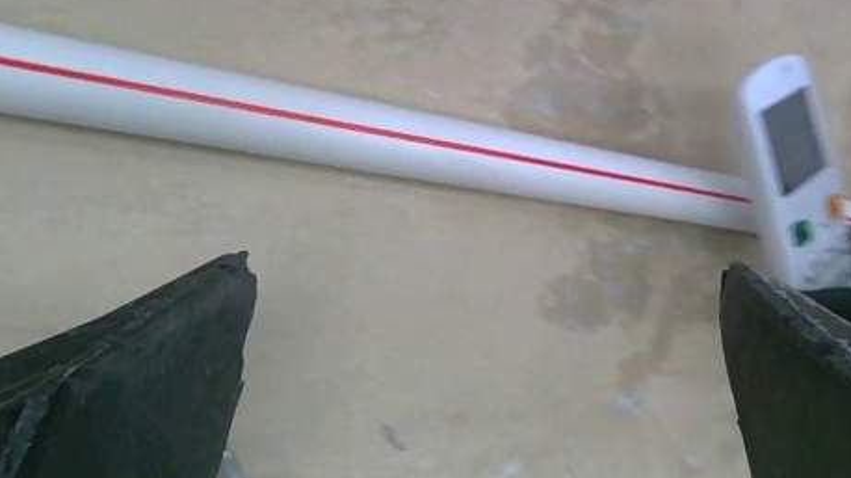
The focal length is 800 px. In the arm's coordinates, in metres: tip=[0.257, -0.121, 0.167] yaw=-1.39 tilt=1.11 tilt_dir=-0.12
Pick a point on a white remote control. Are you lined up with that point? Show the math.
White remote control: at (794, 181)
Where the gripper would land if lowered straight down: (279, 279)
Offset right in the picture ≈ 0.180 m
Offset up in the picture ≈ 0.039 m
Picture right, in the arm's axes = (cos(yaw), sin(yaw)) = (cos(-1.39), sin(-1.39)) = (0.180, -0.984)
Picture up, in the arm's axes = (-sin(yaw), cos(yaw)) = (0.984, 0.180)
Move = offset right × picture right + offset up × picture up = 0.180 × (0.180, -0.984) + 0.039 × (0.984, 0.180) = (0.071, -0.170) m
Target = tip + move = (0.257, -0.121) + (0.071, -0.170) = (0.328, -0.291) m
Distance to move = √(0.071² + (-0.170)²) = 0.184 m
Lined up (within 0.02 m)? 0.184 ≥ 0.02, so no
